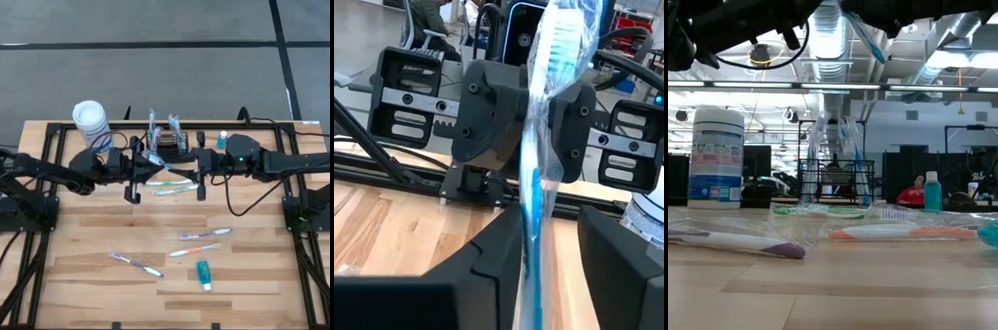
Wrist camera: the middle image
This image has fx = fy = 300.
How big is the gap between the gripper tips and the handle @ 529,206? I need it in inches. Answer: 0.4
